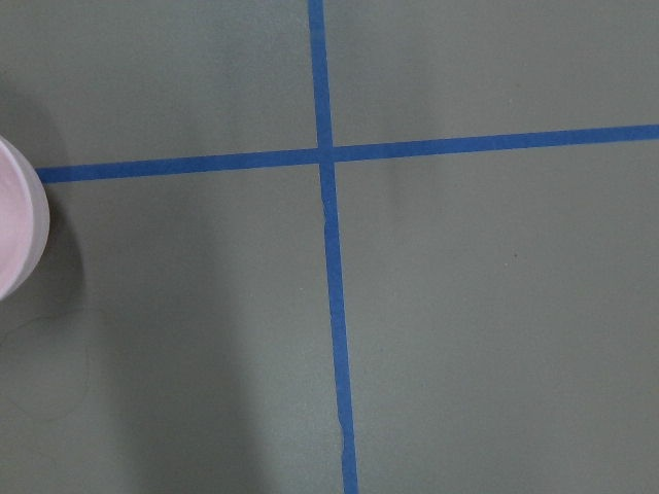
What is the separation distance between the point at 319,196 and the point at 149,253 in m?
0.119

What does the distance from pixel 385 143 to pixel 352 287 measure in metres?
0.100

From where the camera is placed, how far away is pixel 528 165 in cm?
32.7

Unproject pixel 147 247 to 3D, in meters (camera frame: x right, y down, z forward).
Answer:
(-0.121, 0.001, 0.315)

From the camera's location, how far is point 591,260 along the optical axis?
1.096ft

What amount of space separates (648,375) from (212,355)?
311mm

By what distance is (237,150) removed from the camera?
31.4 cm

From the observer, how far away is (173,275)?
1.040 feet

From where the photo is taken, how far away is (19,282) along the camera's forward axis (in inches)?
10.43

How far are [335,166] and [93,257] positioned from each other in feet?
0.562

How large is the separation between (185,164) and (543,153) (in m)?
0.242

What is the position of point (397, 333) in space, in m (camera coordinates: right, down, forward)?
(0.047, 0.061, 0.329)

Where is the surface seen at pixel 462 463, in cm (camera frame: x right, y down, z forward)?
(9.5, 15.6, 33.8)

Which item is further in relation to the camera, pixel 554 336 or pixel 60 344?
pixel 554 336

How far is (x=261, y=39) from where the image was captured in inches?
12.23

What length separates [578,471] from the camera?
1.127 feet

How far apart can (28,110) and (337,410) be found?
0.284m

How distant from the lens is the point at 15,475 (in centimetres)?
31.9

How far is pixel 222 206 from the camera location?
1.037 feet
